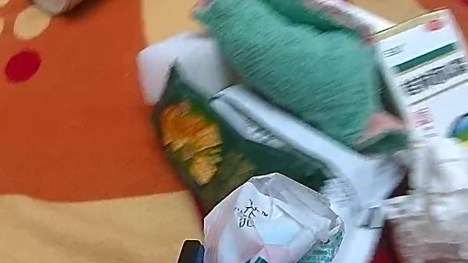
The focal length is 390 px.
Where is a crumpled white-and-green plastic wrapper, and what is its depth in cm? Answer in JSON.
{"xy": [267, 248], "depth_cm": 10.0}
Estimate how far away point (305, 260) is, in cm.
10.6
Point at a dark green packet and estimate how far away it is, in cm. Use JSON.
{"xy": [203, 139], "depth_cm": 17.5}
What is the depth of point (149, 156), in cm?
20.8
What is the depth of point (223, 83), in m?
0.21
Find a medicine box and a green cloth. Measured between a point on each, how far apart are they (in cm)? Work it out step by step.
Medicine box: at (439, 82), depth ≈ 18.8 cm
Green cloth: at (292, 50), depth ≈ 17.7 cm
Offset across the image ≈ 8.1 cm
Depth offset = 18.8 - 17.7 = 1.1 cm
Total distance = √(offset across the image² + depth offset²) = √(8.1² + 1.1²) = 8.2 cm
